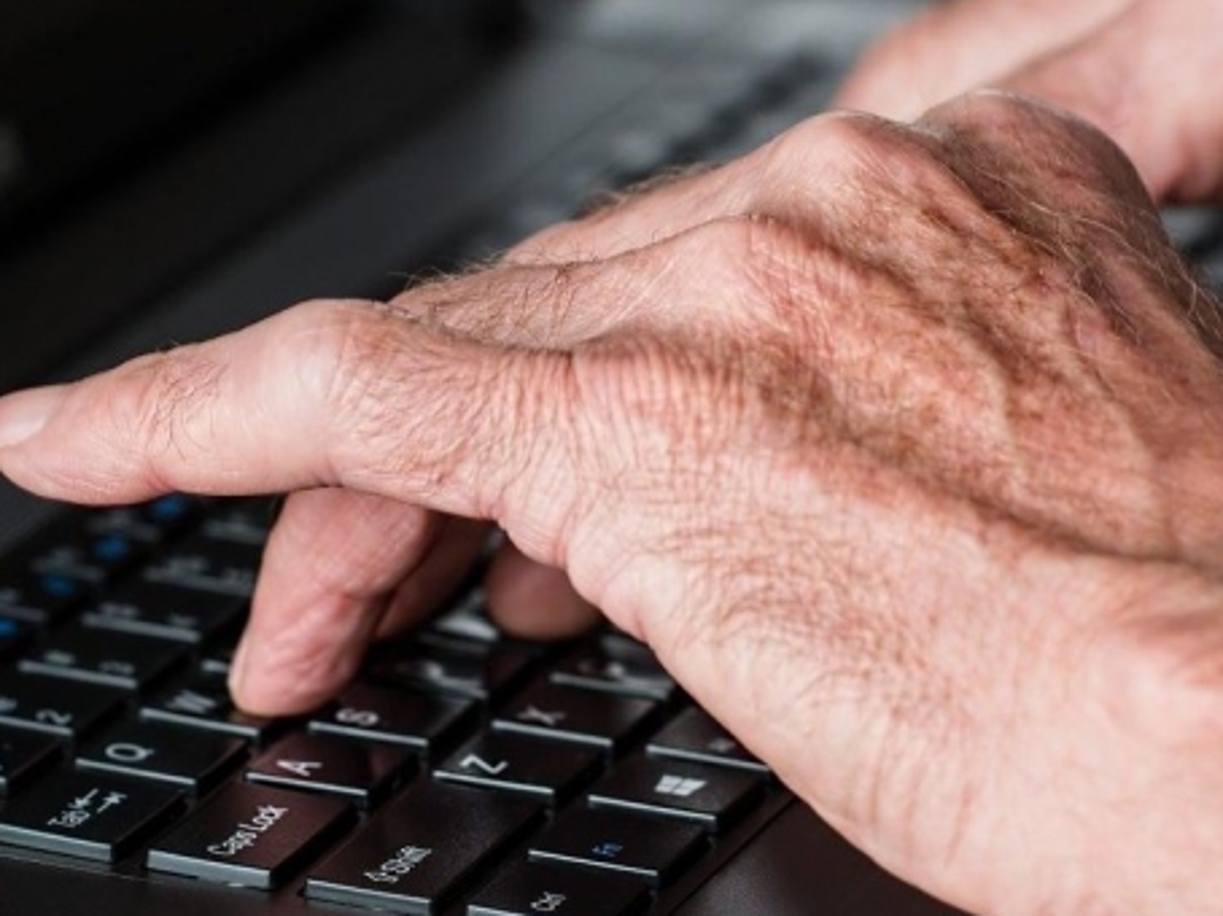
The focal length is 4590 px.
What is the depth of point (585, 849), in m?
0.519
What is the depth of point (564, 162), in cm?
70.8
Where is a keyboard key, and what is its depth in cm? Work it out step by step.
Location: (421, 849)
Endpoints: (308, 895), (534, 806)
Apparent size = sqrt((534 - 308)^2 + (895 - 806)^2) = 243 px
True size: about 2.8 cm
Distance from the camera = focal length * true size / apparent size = 4590 * 2.8 / 243 = 52.9 cm
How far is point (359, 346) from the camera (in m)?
0.525
